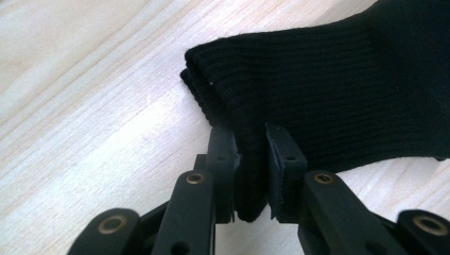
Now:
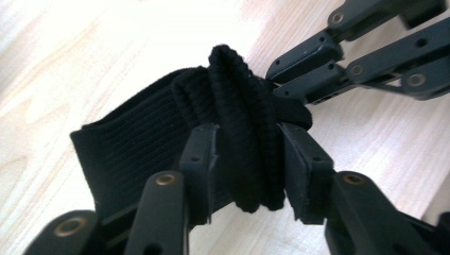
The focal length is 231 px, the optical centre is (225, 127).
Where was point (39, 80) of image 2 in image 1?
out of view
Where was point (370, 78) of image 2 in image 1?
moved
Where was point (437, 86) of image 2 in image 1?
moved
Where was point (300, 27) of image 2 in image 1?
out of view
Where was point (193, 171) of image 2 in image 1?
on the gripper
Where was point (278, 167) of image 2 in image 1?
moved
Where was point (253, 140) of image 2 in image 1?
moved
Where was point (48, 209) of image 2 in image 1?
[178, 41]
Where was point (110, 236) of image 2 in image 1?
on the gripper
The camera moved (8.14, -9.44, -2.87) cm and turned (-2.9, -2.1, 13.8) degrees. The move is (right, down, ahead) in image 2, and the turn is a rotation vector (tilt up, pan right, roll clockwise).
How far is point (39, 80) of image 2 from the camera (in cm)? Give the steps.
Match in image 1: out of view, so can't triangulate
Depth ~ 14.7 cm
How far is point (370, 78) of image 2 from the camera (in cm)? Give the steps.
Match in image 1: it moved, so can't triangulate
Depth ~ 10.3 cm
